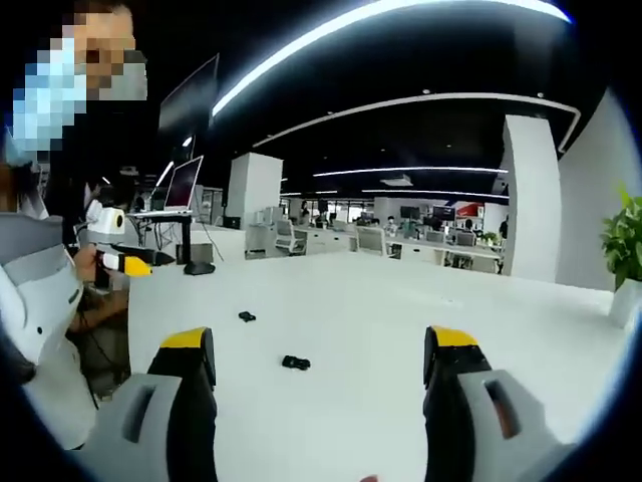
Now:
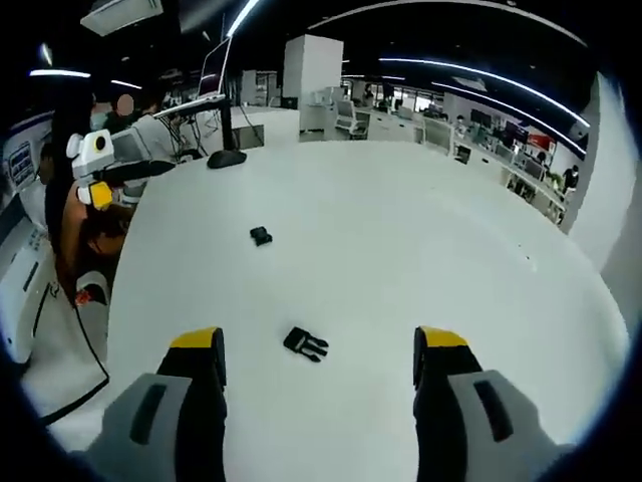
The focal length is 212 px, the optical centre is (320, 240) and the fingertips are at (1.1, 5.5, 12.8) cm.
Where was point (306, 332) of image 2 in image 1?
[294, 357]
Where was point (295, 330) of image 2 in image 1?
[287, 357]
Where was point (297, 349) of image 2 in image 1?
[291, 366]
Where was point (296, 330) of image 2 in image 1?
[287, 357]
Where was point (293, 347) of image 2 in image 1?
[288, 365]
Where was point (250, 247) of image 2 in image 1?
[240, 324]
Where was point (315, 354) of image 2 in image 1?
[302, 367]
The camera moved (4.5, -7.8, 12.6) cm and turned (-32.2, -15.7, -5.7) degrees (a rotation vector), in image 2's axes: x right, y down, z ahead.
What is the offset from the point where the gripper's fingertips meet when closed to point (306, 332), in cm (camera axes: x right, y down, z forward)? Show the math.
Match in image 1: (294, 357)
Lens distortion: too large to triangulate
Depth ≈ 15.8 cm
Right of the camera ≈ -1.1 cm
Down from the camera ≈ 7.4 cm
Offset = (right, down, depth) − fingertips = (-1.1, 7.4, 15.8) − (1.1, 5.5, 12.8) = (-2.2, 1.9, 3.0) cm
Would closing now pinch that exact spot? no
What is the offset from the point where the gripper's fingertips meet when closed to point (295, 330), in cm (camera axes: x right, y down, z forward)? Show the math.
Match in image 1: (287, 357)
Lens distortion: too large to triangulate
Depth ≈ 15.8 cm
Right of the camera ≈ -2.0 cm
Down from the camera ≈ 7.3 cm
Offset = (right, down, depth) − fingertips = (-2.0, 7.3, 15.8) − (1.1, 5.5, 12.8) = (-3.1, 1.8, 3.0) cm
Would closing now pinch that exact spot? no
